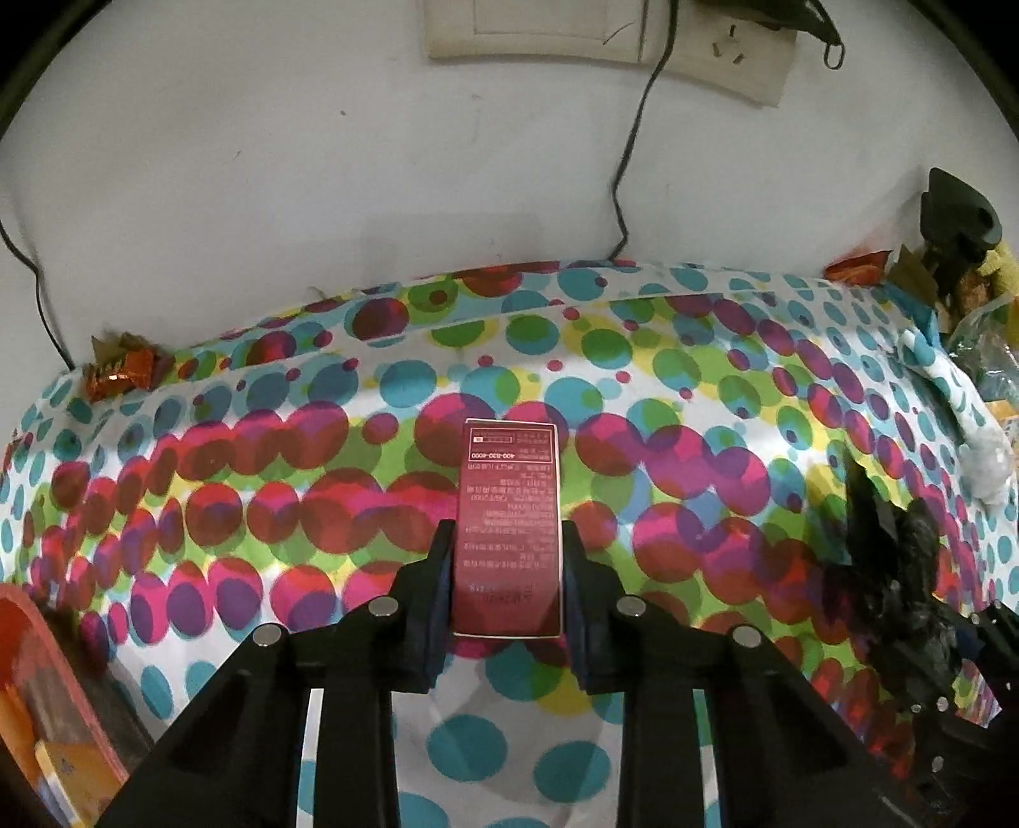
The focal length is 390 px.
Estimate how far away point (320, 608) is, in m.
0.114
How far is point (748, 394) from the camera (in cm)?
16.3
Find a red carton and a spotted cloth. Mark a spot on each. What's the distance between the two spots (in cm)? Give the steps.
Red carton: at (510, 529), depth ~ 9.5 cm
Spotted cloth: at (255, 497), depth ~ 13.3 cm
Gap in the image plane ~ 10.2 cm
Depth gap = 13.3 - 9.5 = 3.8 cm
Distance = sqrt(gap in the image plane**2 + depth gap**2) = sqrt(10.2**2 + 3.8**2) = 10.9 cm
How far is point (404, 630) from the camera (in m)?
0.069
